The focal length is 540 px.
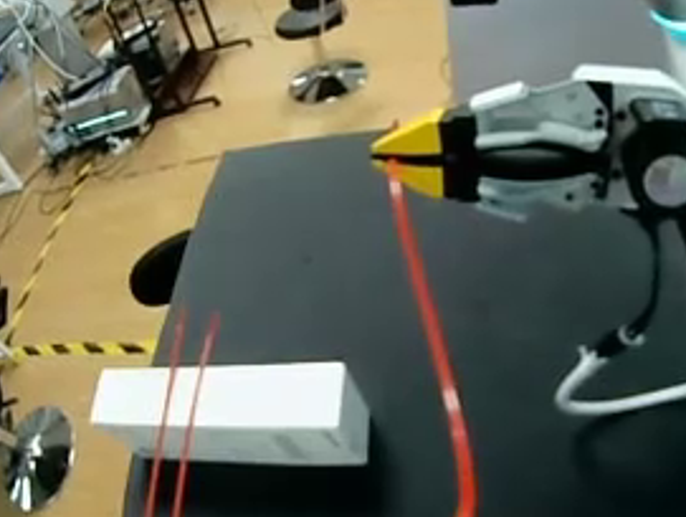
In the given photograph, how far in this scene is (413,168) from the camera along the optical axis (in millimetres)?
307

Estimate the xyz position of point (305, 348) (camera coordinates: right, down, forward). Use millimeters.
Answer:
(-46, 104, 627)

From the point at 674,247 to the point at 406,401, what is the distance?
1.288 feet

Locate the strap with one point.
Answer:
(434, 335)

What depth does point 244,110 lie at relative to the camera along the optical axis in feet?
8.28

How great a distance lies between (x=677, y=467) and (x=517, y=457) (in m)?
0.17

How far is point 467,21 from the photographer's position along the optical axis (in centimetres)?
162.5

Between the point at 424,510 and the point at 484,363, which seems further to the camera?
the point at 484,363

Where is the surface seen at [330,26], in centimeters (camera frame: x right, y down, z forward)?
(-8.9, -95.8, 208.6)

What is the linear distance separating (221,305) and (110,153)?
2.30 m

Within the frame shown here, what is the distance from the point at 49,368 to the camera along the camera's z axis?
181.4 centimetres

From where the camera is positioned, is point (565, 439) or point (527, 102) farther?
point (565, 439)

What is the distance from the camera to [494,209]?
30.3 cm

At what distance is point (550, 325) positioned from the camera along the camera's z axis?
22.19 inches

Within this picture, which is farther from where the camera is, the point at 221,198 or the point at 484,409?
the point at 221,198

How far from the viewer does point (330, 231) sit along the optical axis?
73.5 cm

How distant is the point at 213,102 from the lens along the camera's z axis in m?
2.62

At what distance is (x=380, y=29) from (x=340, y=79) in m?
0.61
